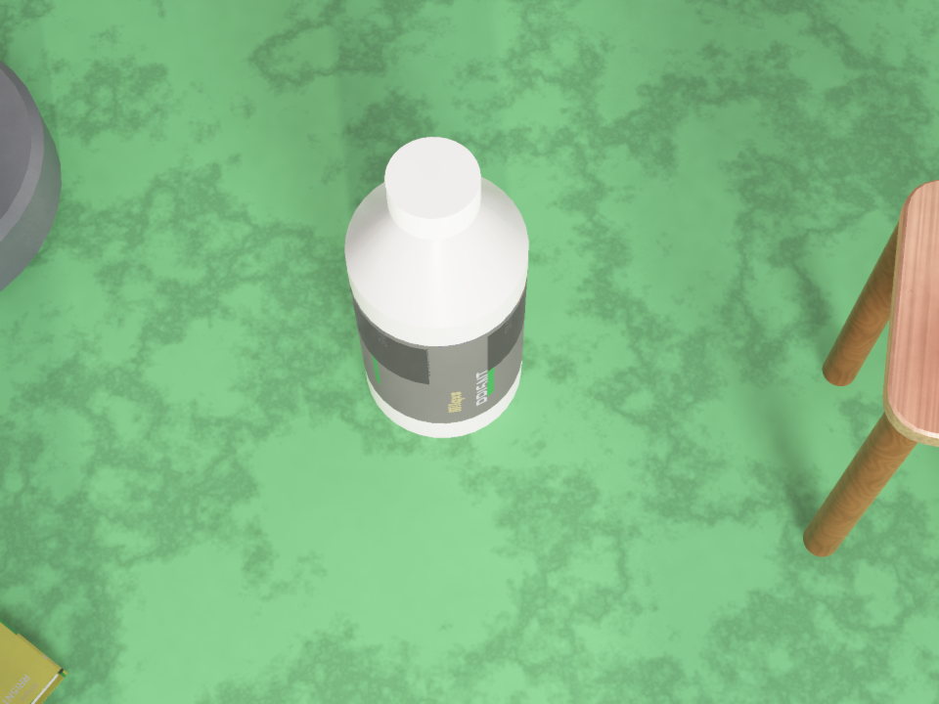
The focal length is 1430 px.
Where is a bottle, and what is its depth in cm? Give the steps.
Location: (439, 290)
Edge pixels: (350, 287), (525, 287)
Apparent size = 525 - 350 = 175 px
Physical size ≈ 5.9 cm
Distance from the camera = focal length * physical size / apparent size = 1430 * 5.9 / 175 = 48.2 cm
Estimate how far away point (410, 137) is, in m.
0.624
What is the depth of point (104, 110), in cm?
63.1
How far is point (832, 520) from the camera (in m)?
0.509
